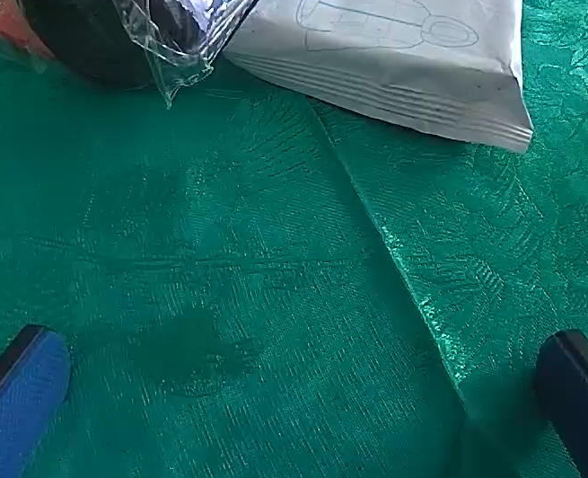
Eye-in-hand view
The distance between the camera and the point at column 581, row 212 comes out to 129 mm.
distance from the point at column 31, row 196 to the point at column 57, row 428 is roughly 61 mm
The distance separating the point at column 581, row 212 and the point at column 548, row 308 is roughly 30 mm.
The Euclidean distance from the point at column 506, row 394 to the point at column 289, row 307 measures 50 mm.
The camera depth at the point at column 513, row 161 is 137 mm.
The camera is separated from the point at column 289, row 307 by 119 mm.
The point at column 548, row 308 sits 117 mm from the camera.
